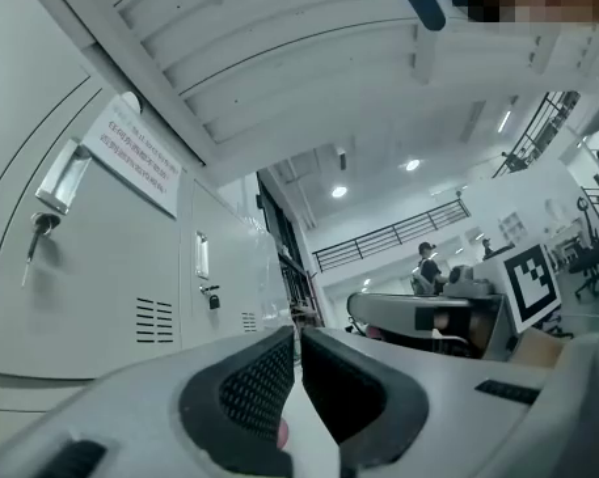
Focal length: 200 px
For this image, determine the depth of the spot at pixel 458,114. In cm, please. Reply in plain English. Answer: From the viewpoint of this photo, the spot at pixel 458,114 is 375 centimeters away.
The spot at pixel 454,331 — depth in cm? Reply in plain English. Answer: From the lens, the spot at pixel 454,331 is about 13 centimeters away.
Is the spot at pixel 240,106 farther from the camera than the spot at pixel 337,201? Answer: No.
Distance of the spot at pixel 384,117 from the lens in cm? Reply in plain English. Answer: The camera sees the spot at pixel 384,117 at a depth of 130 centimeters.
Looking at this photo, what's the depth of the spot at pixel 294,208 in cm? Reply in plain English. Answer: The distance from the camera to the spot at pixel 294,208 is 554 centimeters.
How much distance lies between the spot at pixel 454,331 and the spot at pixel 240,106, point to point in cm? Reply in plain English. Answer: The estimated distance from the spot at pixel 240,106 to the spot at pixel 454,331 is 163 centimeters.
